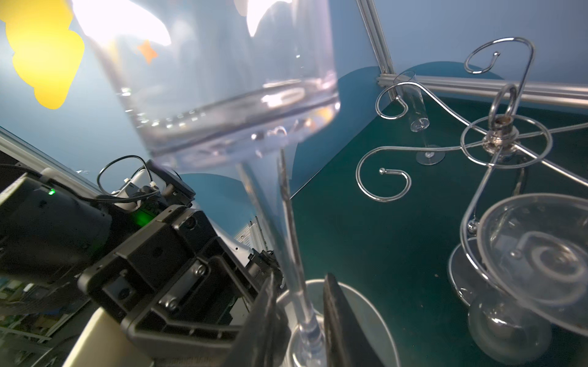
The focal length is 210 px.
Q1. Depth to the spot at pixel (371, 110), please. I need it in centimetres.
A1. 88.4 cm

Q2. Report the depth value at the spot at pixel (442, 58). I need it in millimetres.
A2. 637 mm

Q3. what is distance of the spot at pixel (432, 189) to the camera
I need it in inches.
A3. 20.6 in

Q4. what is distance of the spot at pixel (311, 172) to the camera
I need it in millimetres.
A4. 881 mm

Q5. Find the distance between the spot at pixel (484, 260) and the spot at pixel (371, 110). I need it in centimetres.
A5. 84.0 cm

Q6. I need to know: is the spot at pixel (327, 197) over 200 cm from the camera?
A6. nope

